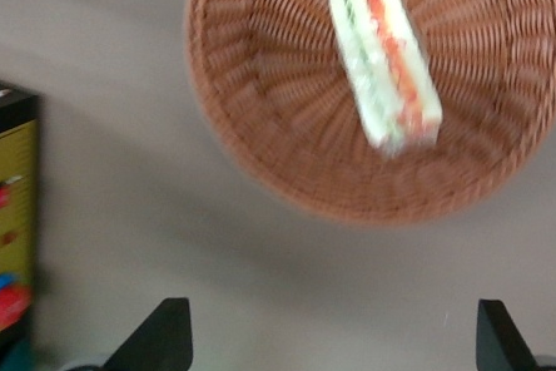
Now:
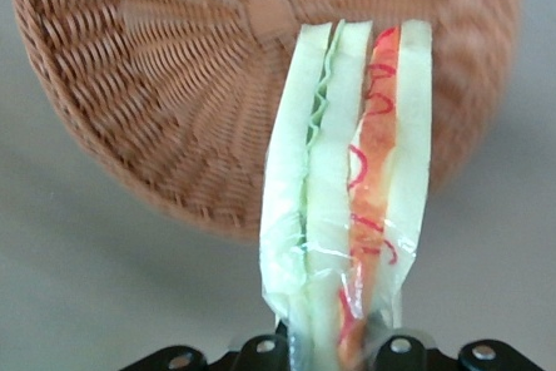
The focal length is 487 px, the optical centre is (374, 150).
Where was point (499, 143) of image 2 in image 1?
out of view
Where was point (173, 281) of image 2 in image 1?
[309, 268]
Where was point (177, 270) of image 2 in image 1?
[312, 258]
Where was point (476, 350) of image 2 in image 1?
on the gripper
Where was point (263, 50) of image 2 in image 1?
hidden
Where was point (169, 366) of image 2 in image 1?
on the gripper
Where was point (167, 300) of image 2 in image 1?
[305, 284]
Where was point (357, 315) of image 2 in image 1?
moved
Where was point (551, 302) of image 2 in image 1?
out of view
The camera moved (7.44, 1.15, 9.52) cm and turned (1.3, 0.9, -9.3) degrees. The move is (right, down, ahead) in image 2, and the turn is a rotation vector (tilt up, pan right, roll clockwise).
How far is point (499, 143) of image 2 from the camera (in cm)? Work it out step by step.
Same point in image 1: out of view, so can't triangulate
Estimated depth ≈ 33.3 cm
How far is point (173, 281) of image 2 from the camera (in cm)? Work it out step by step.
Same point in image 1: (309, 268)
Lens distortion: small
With the camera's turn undone = (309, 268) rotated by (-1.3, -0.9, 9.3) degrees = (282, 267)
Parallax in x = 282 - 173 = 109 px
Pixels from centre = 282 - 374 = -92 px
Depth = (focal length · move right - pixels from centre · move ahead) / parallax = (487 · 7.44 - (-92) · 9.52) / 109 = (3623.28 - (-875.84)) / 109 = 4499.12 / 109 = 41.3 cm
